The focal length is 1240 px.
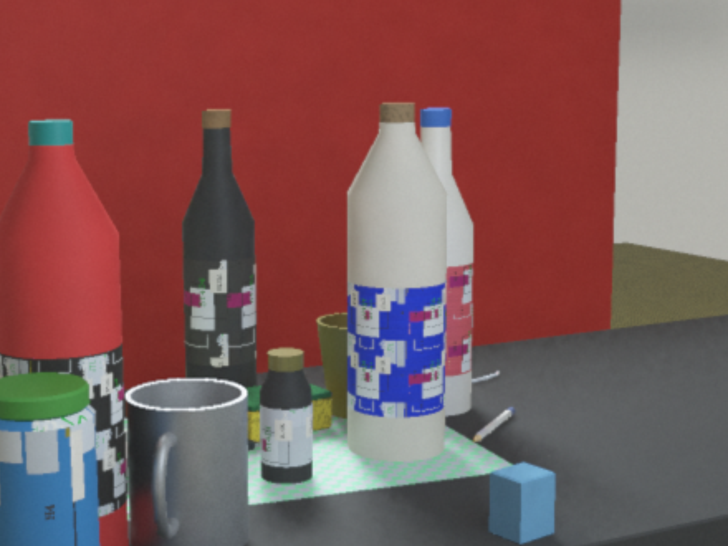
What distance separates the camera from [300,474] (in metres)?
1.041

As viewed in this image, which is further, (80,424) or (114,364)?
(114,364)

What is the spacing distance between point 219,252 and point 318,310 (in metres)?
0.531

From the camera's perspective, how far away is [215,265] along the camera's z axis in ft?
4.139

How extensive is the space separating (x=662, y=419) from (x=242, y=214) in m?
0.463

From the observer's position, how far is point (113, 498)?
85.8 centimetres

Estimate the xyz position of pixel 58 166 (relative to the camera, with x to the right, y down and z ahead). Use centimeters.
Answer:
(-20.5, -7.2, 82.4)

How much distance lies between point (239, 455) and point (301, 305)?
0.879m

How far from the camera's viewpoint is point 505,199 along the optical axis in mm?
1909

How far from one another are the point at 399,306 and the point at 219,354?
27.4 centimetres

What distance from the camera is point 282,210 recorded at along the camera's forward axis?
68.01 inches

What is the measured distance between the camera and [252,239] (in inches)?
50.58

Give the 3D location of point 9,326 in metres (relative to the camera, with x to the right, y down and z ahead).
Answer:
(-0.238, 0.036, 0.821)

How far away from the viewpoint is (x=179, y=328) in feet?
5.503

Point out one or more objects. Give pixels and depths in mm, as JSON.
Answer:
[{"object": "mug", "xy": [187, 469], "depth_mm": 866}, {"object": "block", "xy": [522, 503], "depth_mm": 910}, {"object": "bottle", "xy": [396, 298], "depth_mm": 1077}]

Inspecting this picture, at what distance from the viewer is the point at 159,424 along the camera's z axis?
0.862m
